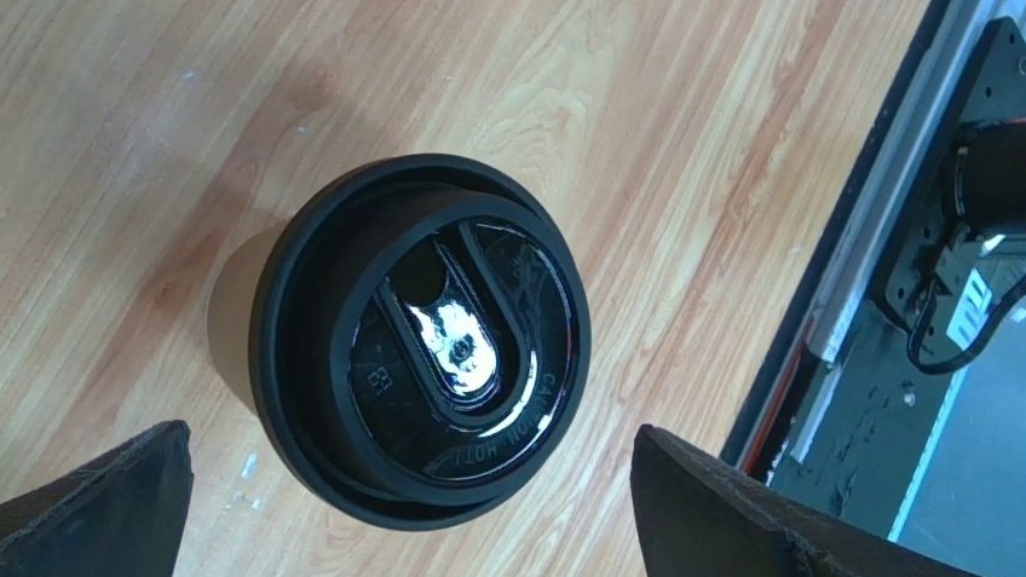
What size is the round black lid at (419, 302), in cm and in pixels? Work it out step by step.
Real size: about 8.6 cm
Endpoints: (419, 156), (419, 528)
Size in the image = 528 - 156 = 372 px
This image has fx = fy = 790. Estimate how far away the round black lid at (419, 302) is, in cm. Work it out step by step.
Depth = focal length * real size / size in the image = 790 * 8.6 / 372 = 18.3 cm
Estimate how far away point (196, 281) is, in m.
0.254
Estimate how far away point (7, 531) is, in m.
0.091
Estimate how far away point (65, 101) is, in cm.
23.0
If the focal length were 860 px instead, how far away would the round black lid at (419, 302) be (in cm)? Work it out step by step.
Depth = focal length * real size / size in the image = 860 * 8.6 / 372 = 19.9 cm
